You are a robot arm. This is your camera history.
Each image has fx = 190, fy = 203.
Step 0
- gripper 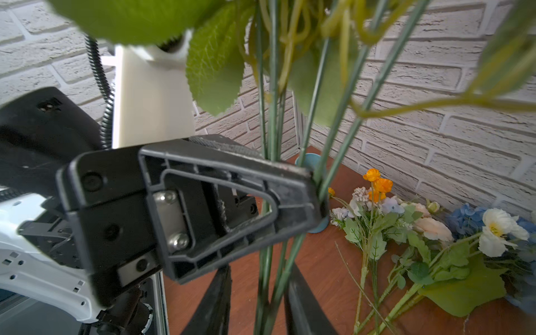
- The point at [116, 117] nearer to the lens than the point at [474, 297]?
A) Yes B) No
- A
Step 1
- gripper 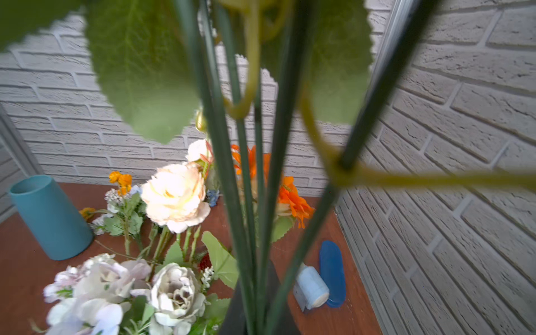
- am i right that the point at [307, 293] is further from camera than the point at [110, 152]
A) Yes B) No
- B
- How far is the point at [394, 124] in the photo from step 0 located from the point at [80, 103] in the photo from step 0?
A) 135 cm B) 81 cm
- B
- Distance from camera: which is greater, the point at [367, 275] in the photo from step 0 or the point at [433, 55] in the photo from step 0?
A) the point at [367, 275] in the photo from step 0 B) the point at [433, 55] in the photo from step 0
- A
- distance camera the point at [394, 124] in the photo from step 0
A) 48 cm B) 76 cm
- A
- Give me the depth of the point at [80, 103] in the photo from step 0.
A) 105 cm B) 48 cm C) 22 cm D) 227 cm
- B
